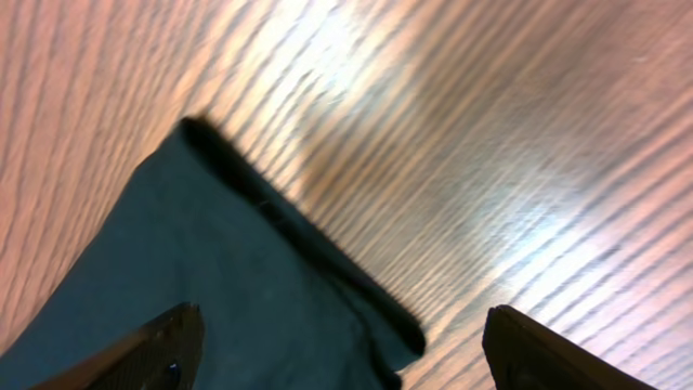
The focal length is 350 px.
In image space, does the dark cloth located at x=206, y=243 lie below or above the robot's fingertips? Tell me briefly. The dark cloth located at x=206, y=243 appears above the robot's fingertips in the image.
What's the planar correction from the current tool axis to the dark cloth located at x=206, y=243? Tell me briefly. Move 7.0 centimetres left and 2.6 centimetres down.
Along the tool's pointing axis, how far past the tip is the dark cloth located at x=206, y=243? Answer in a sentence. The forward offset of the dark cloth located at x=206, y=243 from the gripper's fingertips along the approach axis is 7.9 centimetres.
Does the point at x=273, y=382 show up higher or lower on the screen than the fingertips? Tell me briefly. The point at x=273, y=382 is lower in the photo.
